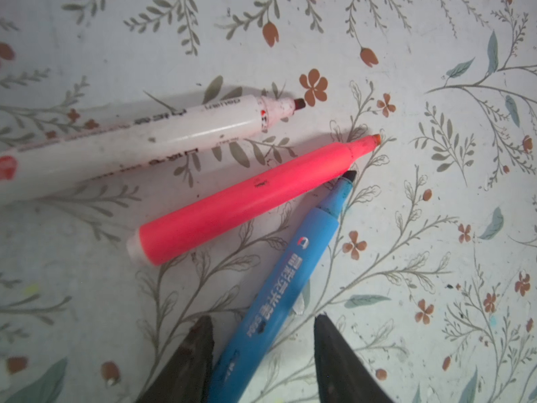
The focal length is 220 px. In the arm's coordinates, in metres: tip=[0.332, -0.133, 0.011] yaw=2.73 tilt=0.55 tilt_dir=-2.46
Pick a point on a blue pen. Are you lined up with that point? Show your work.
Blue pen: pixel (259, 328)
Where the gripper would land: (264, 329)
Error right in the image ≈ -0.003 m
Error up in the image ≈ 0.001 m
Image right, in the arm's axes = (cos(yaw), sin(yaw)) = (cos(2.73), sin(2.73)) = (-0.916, 0.400)
Image up, in the arm's axes = (-sin(yaw), cos(yaw)) = (-0.400, -0.916)
Move = error right × image right + error up × image up = -0.003 × (-0.916, 0.400) + 0.001 × (-0.400, -0.916) = (0.002, -0.002) m
Goal = tip + move = (0.332, -0.133) + (0.002, -0.002) = (0.334, -0.135) m
Distance to move = √(0.002² + (-0.002)²) = 0.003 m
Lined up (within 0.02 m)? 0.003 < 0.02, so yes
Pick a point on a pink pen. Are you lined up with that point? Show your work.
Pink pen: pixel (188, 227)
Where the gripper would land: (264, 329)
Error right in the image ≈ -0.030 m
Error up in the image ≈ 0.041 m
Image right, in the arm's axes = (cos(yaw), sin(yaw)) = (cos(2.73), sin(2.73)) = (-0.916, 0.400)
Image up, in the arm's axes = (-sin(yaw), cos(yaw)) = (-0.400, -0.916)
Move = error right × image right + error up × image up = -0.030 × (-0.916, 0.400) + 0.041 × (-0.400, -0.916) = (0.011, -0.050) m
Goal = tip + move = (0.332, -0.133) + (0.011, -0.050) = (0.343, -0.183) m
Distance to move = √(0.011² + (-0.050)²) = 0.051 m
Lined up (within 0.02 m)? 0.051 ≥ 0.02, so no
